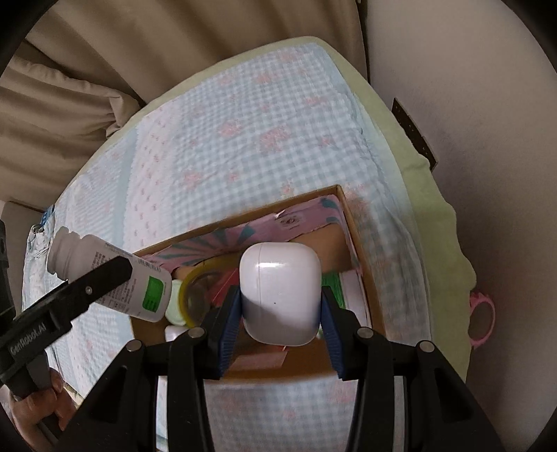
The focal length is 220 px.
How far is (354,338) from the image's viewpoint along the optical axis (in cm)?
7.0

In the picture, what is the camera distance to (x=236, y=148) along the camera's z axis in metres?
0.344

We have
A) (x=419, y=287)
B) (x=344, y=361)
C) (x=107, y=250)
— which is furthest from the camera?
(x=419, y=287)

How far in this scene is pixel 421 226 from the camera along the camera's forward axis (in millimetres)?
238

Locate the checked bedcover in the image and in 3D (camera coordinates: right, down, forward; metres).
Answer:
(250, 132), at (-0.049, -0.163, 0.344)

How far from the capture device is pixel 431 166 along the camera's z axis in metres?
0.428

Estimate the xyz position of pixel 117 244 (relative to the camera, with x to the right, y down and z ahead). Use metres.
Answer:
(-0.376, 0.039, 0.394)

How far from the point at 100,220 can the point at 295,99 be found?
0.575m

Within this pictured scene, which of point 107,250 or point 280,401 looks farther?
point 280,401

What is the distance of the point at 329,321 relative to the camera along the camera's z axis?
0.282 ft

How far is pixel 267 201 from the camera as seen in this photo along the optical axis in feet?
0.991

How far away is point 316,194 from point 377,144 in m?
0.164

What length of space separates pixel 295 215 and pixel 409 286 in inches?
6.34

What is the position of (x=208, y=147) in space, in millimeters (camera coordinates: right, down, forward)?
(-131, -148, 366)

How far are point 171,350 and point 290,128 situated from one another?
335 millimetres

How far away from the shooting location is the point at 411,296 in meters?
0.210

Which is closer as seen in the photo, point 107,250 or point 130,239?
point 107,250

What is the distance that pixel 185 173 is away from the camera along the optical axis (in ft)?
1.206

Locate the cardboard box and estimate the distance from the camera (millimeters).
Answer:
(362, 265), 159 millimeters
